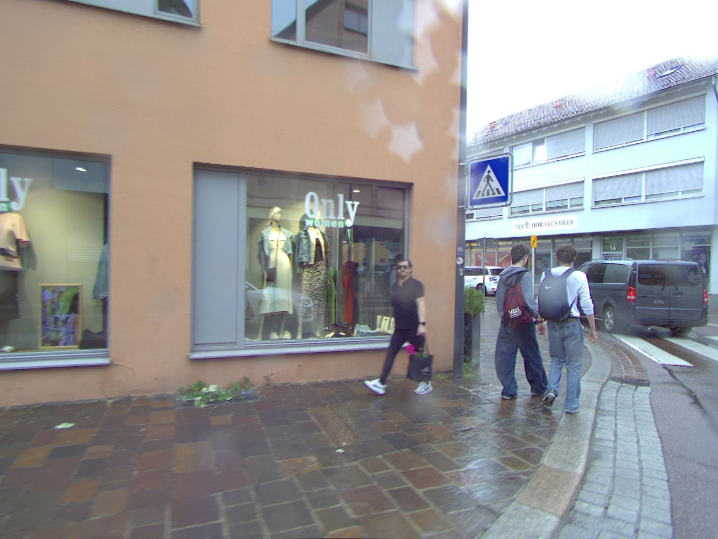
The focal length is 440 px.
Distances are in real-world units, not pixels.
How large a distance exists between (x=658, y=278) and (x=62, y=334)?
39.3 feet

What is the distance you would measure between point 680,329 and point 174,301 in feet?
39.9

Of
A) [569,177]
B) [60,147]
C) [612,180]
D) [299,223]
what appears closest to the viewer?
[60,147]

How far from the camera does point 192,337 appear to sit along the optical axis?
17.4 feet

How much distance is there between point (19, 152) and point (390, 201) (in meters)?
16.1

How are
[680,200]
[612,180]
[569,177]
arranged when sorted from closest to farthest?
[680,200] → [612,180] → [569,177]

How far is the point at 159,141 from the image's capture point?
5.04m

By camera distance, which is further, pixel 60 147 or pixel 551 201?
pixel 551 201

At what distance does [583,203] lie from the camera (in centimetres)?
2323

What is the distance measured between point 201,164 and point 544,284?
13.6 ft

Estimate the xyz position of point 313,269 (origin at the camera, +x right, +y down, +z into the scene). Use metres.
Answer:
(-0.68, 0.00, 6.43)

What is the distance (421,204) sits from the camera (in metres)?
6.41

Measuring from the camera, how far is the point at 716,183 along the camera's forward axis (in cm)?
1929

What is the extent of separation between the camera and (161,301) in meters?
5.05

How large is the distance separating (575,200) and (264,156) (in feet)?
74.3

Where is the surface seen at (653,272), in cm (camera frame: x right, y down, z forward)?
(692, 8, 1069)

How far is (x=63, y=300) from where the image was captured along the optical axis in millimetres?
5223

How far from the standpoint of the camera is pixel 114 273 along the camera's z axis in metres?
4.84

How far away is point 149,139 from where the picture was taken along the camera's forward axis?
16.2 ft

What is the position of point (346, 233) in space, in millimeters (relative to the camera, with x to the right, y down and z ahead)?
(-523, -1348, 17355)

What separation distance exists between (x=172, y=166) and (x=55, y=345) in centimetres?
230

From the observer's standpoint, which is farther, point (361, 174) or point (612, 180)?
point (612, 180)
